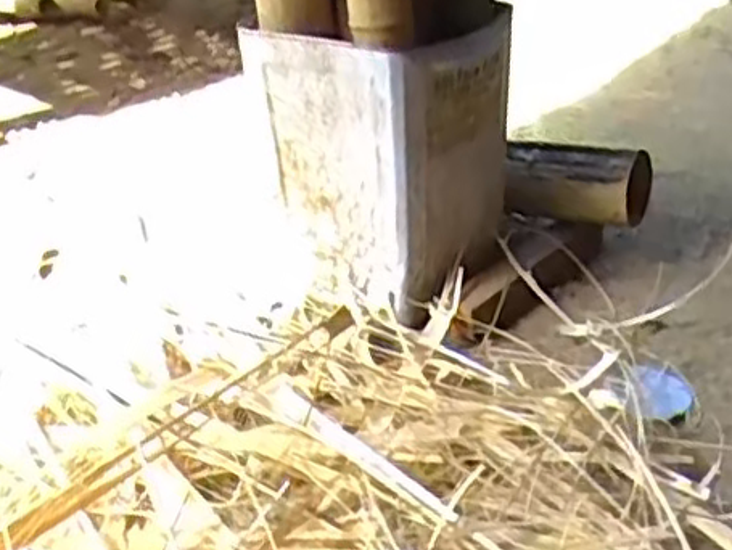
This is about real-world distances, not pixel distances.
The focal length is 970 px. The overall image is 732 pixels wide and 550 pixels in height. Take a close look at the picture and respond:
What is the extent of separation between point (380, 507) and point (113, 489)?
0.23 meters

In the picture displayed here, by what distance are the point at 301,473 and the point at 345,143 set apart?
17.72 inches

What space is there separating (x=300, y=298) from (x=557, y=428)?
1.535 ft

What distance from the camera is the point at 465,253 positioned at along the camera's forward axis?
4.119 feet

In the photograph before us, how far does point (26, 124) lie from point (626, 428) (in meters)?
1.48

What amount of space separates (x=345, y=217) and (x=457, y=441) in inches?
15.58

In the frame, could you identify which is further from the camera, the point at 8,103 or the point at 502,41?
the point at 8,103

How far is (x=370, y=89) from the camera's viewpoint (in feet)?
3.60

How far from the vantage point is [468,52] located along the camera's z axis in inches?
45.39

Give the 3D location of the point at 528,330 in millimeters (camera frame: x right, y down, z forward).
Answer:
(218, 74, 1289)

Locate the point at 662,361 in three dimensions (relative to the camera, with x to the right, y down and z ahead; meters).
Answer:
(0.367, 0.107, 1.189)

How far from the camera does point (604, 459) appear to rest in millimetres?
951

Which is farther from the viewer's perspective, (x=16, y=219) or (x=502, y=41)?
(x=16, y=219)

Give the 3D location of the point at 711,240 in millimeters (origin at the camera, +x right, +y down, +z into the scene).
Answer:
(519, -52, 1443)

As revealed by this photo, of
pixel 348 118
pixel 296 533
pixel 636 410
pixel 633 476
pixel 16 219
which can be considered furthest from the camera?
pixel 16 219

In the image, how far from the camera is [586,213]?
1.40 metres

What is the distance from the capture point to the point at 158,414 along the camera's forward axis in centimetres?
92.5

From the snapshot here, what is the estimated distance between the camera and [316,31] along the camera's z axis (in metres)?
1.16

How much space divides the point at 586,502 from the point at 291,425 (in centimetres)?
28.6

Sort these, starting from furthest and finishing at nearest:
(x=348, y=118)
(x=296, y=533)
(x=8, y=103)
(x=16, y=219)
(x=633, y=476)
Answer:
(x=8, y=103), (x=16, y=219), (x=348, y=118), (x=633, y=476), (x=296, y=533)

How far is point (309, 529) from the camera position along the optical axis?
82.0cm

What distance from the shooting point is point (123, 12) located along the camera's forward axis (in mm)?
2651
